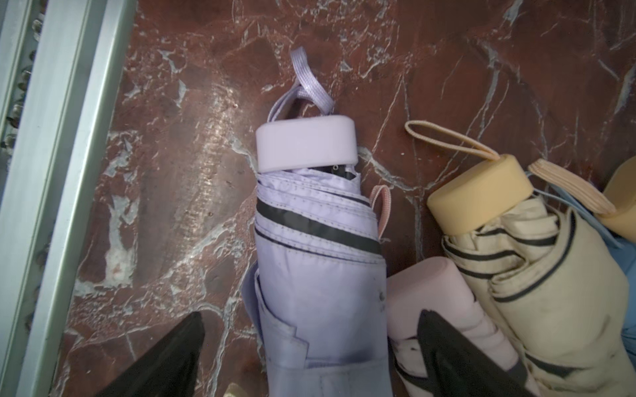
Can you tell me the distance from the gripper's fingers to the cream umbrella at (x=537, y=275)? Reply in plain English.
Distance from the fingertips to the cream umbrella at (x=537, y=275): 4.6 inches.

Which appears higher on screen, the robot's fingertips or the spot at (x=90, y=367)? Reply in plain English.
In the image, the robot's fingertips appear higher than the spot at (x=90, y=367).

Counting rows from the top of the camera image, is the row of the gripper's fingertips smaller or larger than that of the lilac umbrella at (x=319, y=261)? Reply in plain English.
The row number is larger for the gripper's fingertips.

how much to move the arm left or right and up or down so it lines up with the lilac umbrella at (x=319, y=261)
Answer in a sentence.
Pointing the fingers straight at the lilac umbrella at (x=319, y=261) calls for a shift of 0.1 inches right and 0.8 inches up.

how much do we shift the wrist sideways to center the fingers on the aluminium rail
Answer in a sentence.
The sideways correction needed to align the end effector with the aluminium rail is 6.0 inches left.

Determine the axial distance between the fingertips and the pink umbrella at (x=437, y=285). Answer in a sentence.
In the pointing direction, the distance still to close between the jaws and the pink umbrella at (x=437, y=285) is 0.9 inches.

